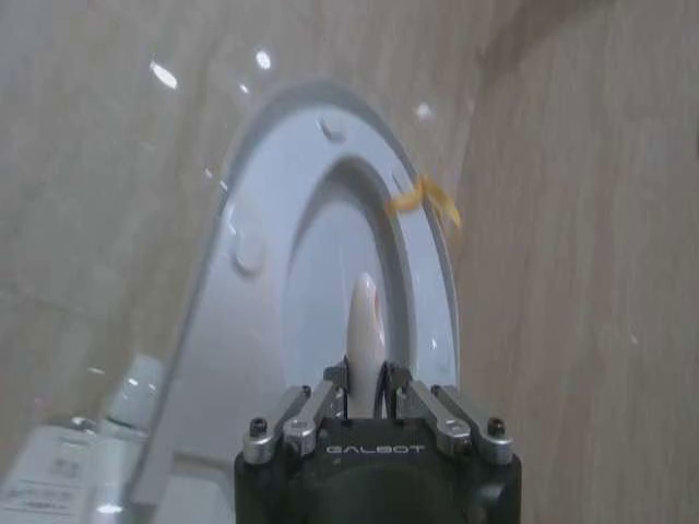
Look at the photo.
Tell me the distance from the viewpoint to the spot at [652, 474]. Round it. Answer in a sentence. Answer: From the lens, the spot at [652, 474] is about 54 cm away.
